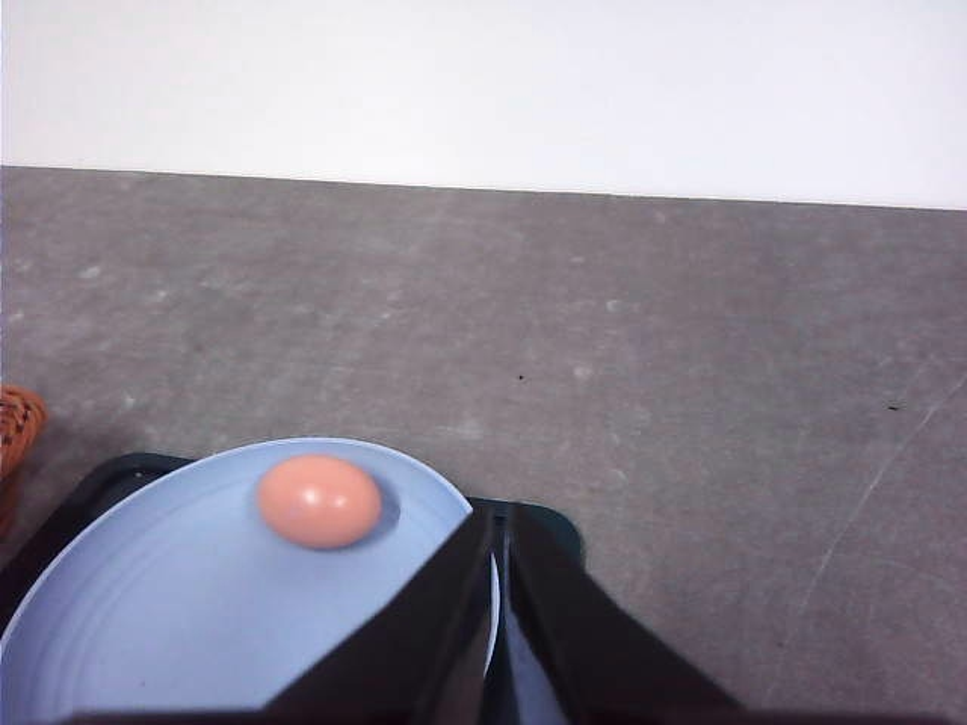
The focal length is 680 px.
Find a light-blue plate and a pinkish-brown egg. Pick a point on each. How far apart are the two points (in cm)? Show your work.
Light-blue plate: at (168, 606), depth ≈ 30.7 cm
Pinkish-brown egg: at (319, 503), depth ≈ 31.0 cm
Gap across the image ≈ 8.0 cm
Depth gap = 31.0 - 30.7 = 0.3 cm
Total distance = √(gap across the image² + depth gap²) = √(8.0² + 0.3²) = 8.0 cm
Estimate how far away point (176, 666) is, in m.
0.29
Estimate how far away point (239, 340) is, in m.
0.49
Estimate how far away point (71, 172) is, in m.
0.75
